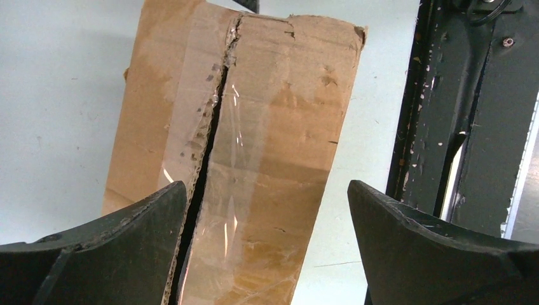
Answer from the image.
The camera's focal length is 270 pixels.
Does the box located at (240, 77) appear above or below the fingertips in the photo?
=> above
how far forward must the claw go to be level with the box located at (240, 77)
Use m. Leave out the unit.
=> 0.040
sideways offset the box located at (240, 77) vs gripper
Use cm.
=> left 1.4
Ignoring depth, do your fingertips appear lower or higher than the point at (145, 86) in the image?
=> lower
